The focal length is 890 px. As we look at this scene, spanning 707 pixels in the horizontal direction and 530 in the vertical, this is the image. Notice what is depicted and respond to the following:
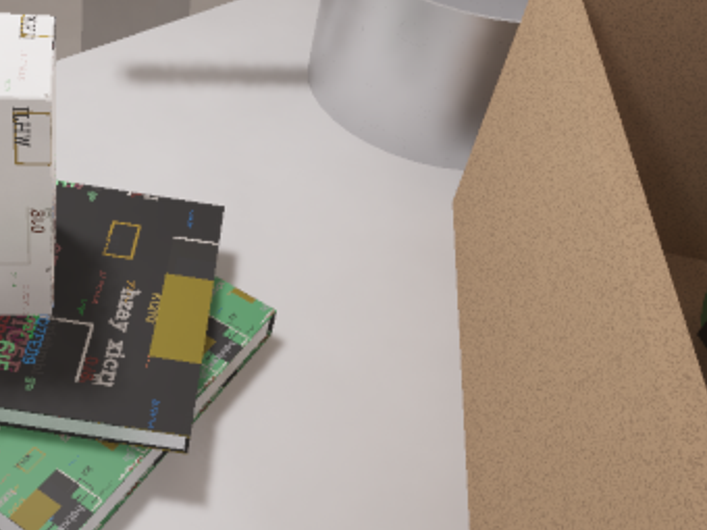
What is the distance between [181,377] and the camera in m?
0.399

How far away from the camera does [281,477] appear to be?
0.414 meters

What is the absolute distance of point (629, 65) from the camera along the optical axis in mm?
509

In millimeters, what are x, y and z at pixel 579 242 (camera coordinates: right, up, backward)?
(83, 9, -352)

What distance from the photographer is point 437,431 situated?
0.455 m

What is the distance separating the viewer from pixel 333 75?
0.619m

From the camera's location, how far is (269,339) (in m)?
0.472

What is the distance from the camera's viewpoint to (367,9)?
56.9 centimetres

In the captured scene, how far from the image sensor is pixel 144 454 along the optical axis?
1.251 feet

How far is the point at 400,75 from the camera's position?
58.0 cm
